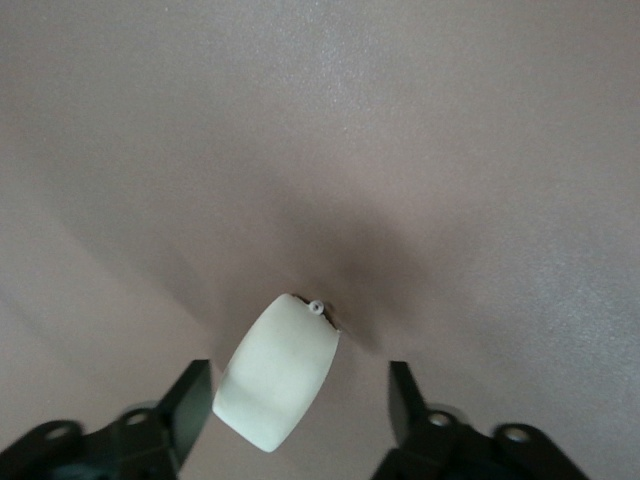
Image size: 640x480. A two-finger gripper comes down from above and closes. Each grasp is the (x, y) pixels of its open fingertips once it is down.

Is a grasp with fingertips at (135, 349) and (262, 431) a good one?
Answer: No

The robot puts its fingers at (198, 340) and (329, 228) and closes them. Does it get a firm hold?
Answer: No

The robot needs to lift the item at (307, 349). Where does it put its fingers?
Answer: [[232, 316], [341, 389]]

